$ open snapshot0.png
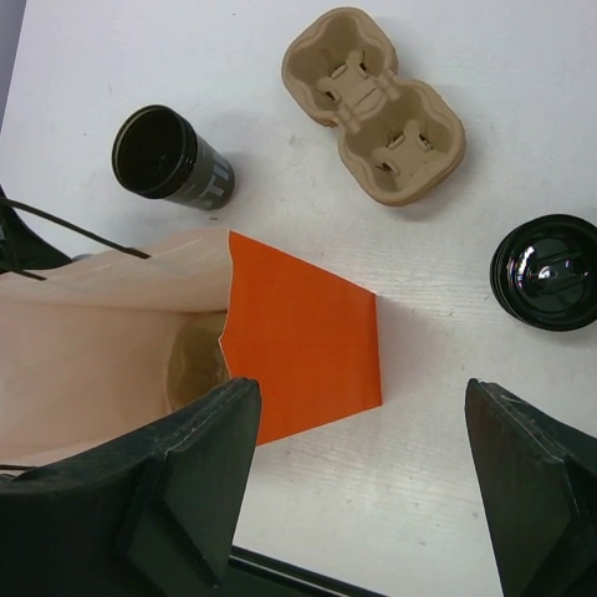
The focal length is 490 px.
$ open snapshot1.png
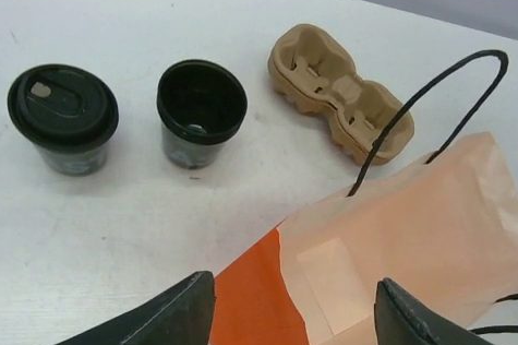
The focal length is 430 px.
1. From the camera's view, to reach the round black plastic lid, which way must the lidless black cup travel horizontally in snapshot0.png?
right
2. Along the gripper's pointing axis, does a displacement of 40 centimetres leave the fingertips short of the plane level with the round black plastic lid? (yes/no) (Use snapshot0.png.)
No
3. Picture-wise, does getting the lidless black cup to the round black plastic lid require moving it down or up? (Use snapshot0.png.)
down
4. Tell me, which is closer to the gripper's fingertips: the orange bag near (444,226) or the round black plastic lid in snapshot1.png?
orange bag
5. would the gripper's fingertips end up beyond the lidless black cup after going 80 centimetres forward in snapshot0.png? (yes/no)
Yes
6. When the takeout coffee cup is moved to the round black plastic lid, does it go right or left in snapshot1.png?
left
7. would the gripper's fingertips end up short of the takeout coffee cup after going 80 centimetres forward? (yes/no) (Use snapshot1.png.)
No
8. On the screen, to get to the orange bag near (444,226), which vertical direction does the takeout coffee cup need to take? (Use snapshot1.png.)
down
